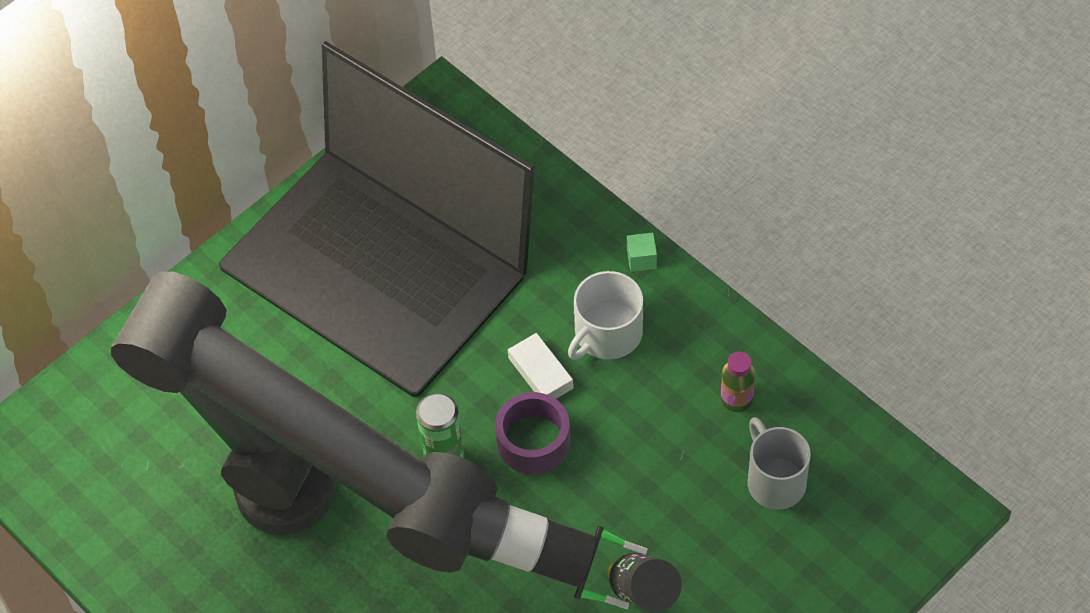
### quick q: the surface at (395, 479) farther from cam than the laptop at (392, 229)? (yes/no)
no

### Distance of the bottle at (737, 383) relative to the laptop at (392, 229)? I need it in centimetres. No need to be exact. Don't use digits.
fifty-five centimetres

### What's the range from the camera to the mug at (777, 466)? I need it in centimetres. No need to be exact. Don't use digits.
two hundred ninety-five centimetres

